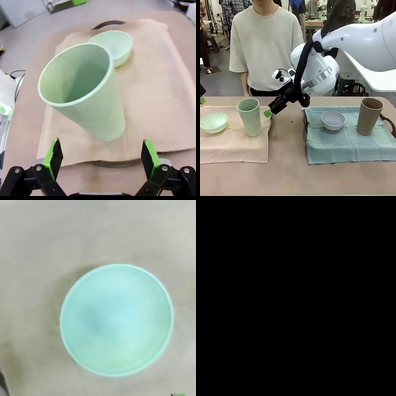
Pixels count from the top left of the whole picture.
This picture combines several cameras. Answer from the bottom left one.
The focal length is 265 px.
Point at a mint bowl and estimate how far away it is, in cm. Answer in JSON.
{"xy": [117, 319], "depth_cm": 29.6}
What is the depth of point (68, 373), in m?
0.316
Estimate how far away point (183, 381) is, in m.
0.323
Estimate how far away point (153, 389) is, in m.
0.322
